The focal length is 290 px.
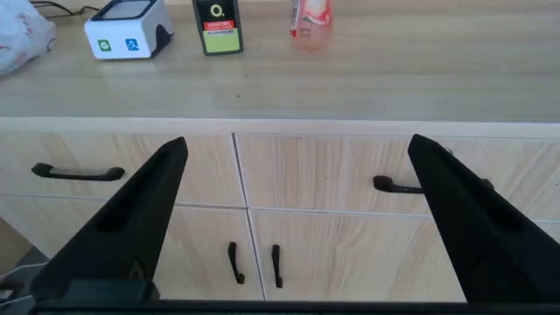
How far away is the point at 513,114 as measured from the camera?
0.304m

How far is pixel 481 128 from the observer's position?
11.91 inches

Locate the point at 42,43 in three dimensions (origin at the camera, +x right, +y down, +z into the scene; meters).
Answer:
(-0.407, -0.197, 0.483)

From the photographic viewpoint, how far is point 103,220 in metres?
0.078

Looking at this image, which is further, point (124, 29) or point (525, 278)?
point (124, 29)

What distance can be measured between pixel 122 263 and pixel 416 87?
14.50 inches

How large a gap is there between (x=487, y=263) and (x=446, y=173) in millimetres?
32

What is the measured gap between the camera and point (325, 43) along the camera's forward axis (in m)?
0.440

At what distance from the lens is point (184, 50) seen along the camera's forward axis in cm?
47.2

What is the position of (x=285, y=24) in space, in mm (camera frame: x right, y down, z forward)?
(11, -250, 531)

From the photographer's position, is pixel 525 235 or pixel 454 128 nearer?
pixel 525 235

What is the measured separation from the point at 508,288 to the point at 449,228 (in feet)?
0.086

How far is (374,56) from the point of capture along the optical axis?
418 millimetres

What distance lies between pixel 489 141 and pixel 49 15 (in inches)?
36.51

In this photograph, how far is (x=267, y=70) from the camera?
402 millimetres

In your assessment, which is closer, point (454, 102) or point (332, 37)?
point (454, 102)

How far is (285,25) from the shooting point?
52.3 cm

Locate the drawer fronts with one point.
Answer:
[332,175]
